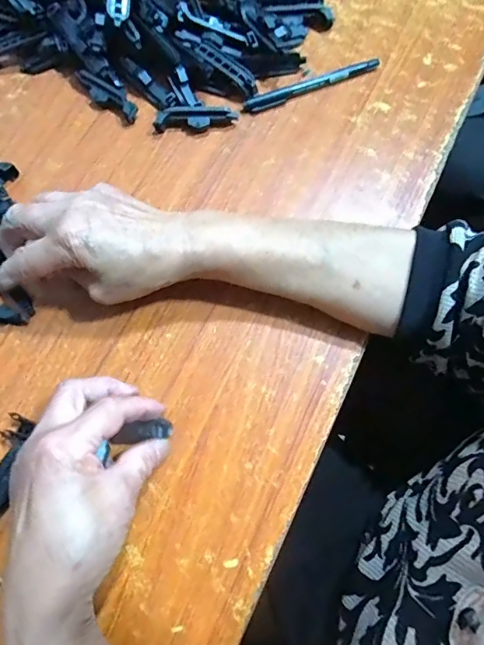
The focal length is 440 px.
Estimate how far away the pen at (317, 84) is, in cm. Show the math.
Edges: (243, 108), (379, 63)
Actual size across the view ~ 13.7 cm
Size in the image = sqrt((379 - 243)**2 + (108 - 63)**2) = 143 px
Depth = focal length * actual size / size in the image = 440 * 13.7 / 143 = 42.2 cm
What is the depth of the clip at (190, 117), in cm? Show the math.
Edges: (155, 120), (238, 117)
Actual size across the view ~ 7.7 cm
Size in the image = sqrt((238 - 155)**2 + (120 - 117)**2) = 83 px
Depth = focal length * actual size / size in the image = 440 * 7.7 / 83 = 40.8 cm
